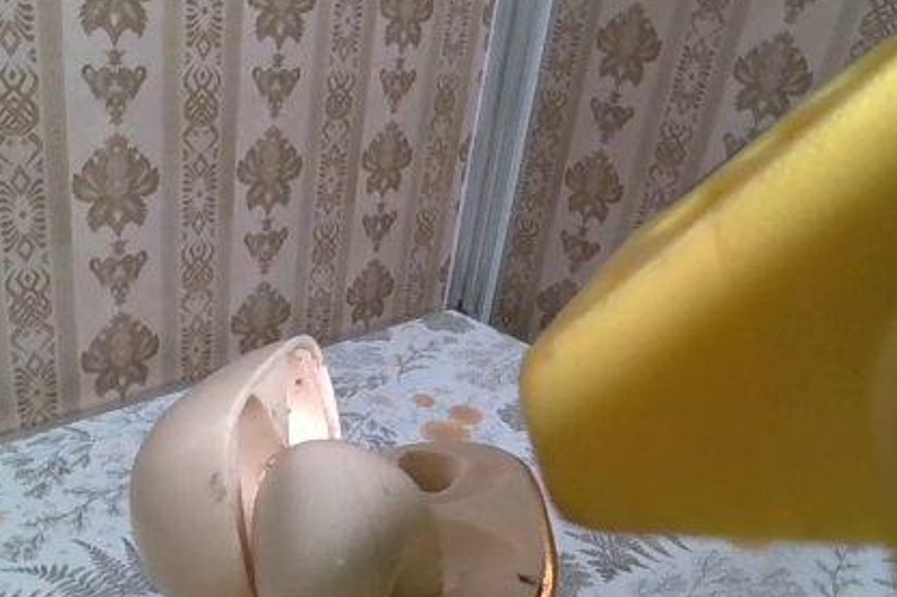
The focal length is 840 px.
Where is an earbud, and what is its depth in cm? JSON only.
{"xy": [346, 542], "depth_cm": 6.3}
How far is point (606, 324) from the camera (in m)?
0.066
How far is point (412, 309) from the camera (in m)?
0.936
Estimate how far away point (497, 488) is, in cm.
9.3
